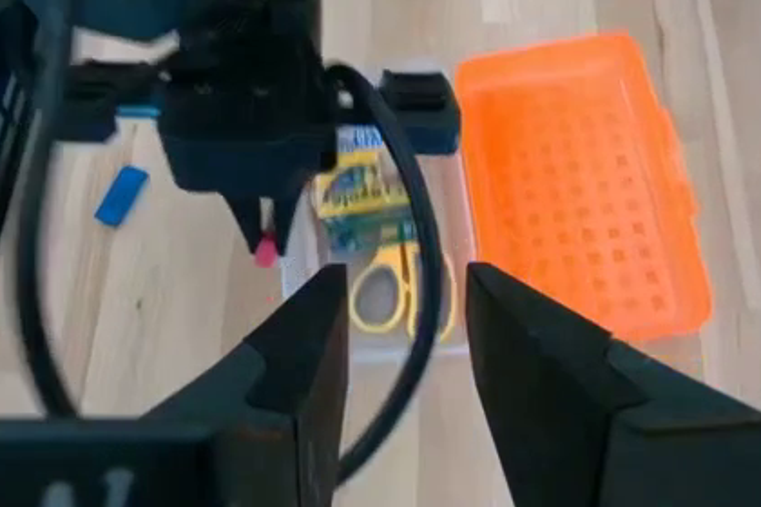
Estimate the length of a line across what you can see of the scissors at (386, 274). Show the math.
Actual span ≈ 6.3 cm
Edge pixels: (381, 333), (389, 243)
Span in pixels = sqrt((389 - 381)^2 + (333 - 243)^2) = 90 px
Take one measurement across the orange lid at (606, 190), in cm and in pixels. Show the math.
Actual span ≈ 14.2 cm
Edge pixels: (473, 214), (685, 176)
Span in pixels = sqrt((685 - 473)^2 + (214 - 176)^2) = 215 px
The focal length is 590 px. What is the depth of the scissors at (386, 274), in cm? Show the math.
Distance from the camera = focal length * actual span / span in pixels = 590 * 6.3 / 90 = 41.3 cm
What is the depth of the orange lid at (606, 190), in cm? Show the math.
Distance from the camera = focal length * actual span / span in pixels = 590 * 14.2 / 215 = 39.0 cm
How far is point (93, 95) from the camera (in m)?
0.249
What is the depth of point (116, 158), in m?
0.473
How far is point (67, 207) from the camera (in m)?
0.462
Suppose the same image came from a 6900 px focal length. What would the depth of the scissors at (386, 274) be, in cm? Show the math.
Distance from the camera = focal length * actual span / span in pixels = 6900 * 6.3 / 90 = 483.0 cm
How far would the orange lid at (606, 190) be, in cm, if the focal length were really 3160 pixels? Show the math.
Distance from the camera = focal length * actual span / span in pixels = 3160 * 14.2 / 215 = 208.7 cm
